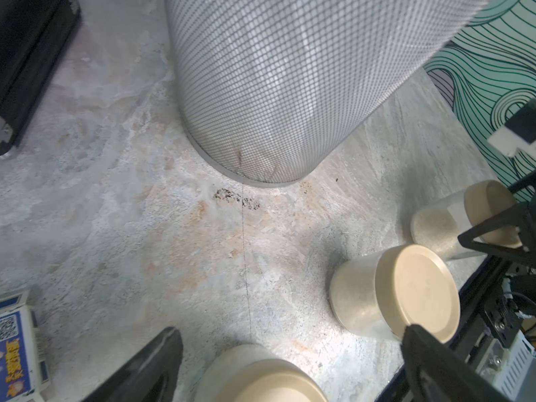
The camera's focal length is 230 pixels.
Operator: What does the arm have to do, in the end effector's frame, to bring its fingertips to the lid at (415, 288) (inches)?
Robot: right 4.4, down 2.6, forward 3.4
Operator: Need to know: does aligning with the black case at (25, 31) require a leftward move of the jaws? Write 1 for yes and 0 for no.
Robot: 1
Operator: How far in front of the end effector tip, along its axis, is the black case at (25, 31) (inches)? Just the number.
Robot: 7.3
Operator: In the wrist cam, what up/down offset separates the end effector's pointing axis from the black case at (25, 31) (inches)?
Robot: up 5.0
